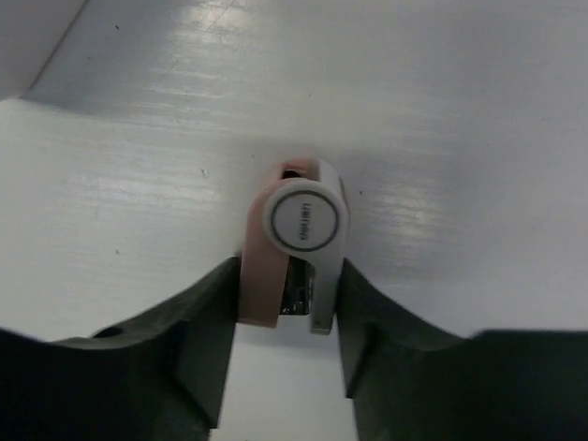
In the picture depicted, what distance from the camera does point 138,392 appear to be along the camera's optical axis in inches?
2.38

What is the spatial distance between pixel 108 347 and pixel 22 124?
0.107 meters

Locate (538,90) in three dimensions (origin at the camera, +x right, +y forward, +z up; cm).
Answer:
(7.9, 11.6, 4.2)

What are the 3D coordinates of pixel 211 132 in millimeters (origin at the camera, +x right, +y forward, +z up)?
(-28, 125, 30)

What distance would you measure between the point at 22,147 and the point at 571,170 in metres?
0.194

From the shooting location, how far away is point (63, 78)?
11.8cm

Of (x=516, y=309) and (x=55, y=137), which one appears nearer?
(x=55, y=137)

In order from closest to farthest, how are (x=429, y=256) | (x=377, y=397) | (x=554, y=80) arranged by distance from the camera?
(x=377, y=397)
(x=554, y=80)
(x=429, y=256)

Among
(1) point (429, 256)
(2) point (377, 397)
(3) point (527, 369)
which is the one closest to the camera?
(3) point (527, 369)

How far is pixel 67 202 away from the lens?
0.138m

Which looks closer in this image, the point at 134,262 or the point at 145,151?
the point at 145,151

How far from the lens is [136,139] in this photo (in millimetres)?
127

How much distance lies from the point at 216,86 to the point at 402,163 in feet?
0.222

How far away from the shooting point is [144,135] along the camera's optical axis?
0.414ft

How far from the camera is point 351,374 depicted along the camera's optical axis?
3.90 inches

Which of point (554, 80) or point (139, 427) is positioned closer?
point (139, 427)

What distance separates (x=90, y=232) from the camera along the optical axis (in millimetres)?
144

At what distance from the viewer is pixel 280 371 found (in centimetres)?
17.6

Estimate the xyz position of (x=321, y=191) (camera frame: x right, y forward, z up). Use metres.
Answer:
(0.008, 0.102, 0.008)

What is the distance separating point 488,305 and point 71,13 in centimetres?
18.3

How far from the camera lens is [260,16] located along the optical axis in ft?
0.358

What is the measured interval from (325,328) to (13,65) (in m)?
0.121

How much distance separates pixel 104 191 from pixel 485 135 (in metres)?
0.137
